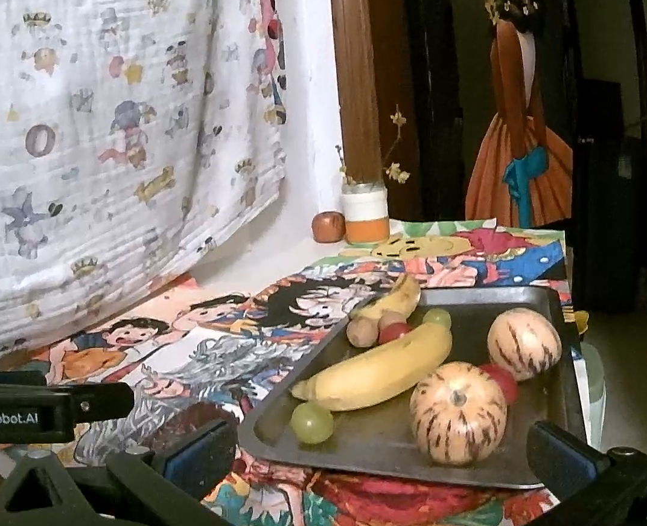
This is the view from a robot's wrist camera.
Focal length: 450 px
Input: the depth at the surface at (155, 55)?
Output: 51.3 cm
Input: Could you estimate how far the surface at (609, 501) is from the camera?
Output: 5.7 cm
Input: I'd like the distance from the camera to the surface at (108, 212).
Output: 48.3 cm
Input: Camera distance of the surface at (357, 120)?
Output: 83.9 cm
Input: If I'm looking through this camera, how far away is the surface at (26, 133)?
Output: 38.4 cm
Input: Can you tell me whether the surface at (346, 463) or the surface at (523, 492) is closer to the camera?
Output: the surface at (523, 492)
